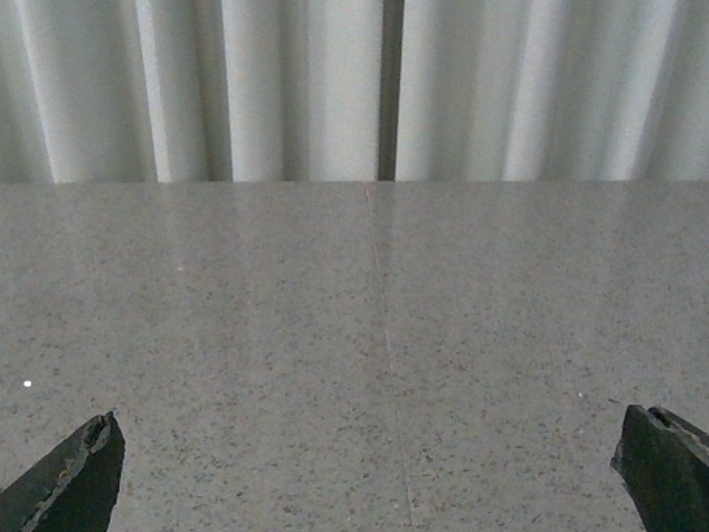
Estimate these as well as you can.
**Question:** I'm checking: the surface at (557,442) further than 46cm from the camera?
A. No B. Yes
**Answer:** A

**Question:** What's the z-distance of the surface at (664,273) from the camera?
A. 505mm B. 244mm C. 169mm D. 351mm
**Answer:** A

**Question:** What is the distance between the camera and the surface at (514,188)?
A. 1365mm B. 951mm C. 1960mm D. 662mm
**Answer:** D

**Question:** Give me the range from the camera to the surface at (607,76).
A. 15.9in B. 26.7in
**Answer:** B

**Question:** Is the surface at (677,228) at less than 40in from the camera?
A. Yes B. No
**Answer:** A

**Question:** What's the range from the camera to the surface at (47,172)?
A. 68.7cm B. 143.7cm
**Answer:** A

